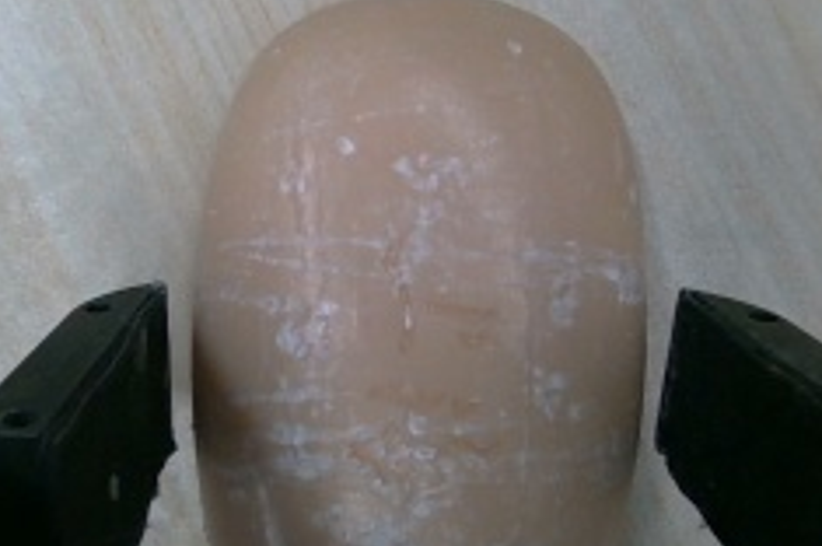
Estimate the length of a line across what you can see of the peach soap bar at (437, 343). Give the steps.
True size: about 4.8 cm
Endpoints: (194, 343), (645, 343)
Size in the image = 645 - 194 = 451 px
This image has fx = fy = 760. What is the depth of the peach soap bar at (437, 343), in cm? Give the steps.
Distance from the camera = focal length * true size / size in the image = 760 * 4.8 / 451 = 8.1 cm
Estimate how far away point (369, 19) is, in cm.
8.2
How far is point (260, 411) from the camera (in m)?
0.078
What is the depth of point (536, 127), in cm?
7.8
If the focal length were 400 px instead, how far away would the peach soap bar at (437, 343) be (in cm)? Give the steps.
Distance from the camera = focal length * true size / size in the image = 400 * 4.8 / 451 = 4.3 cm
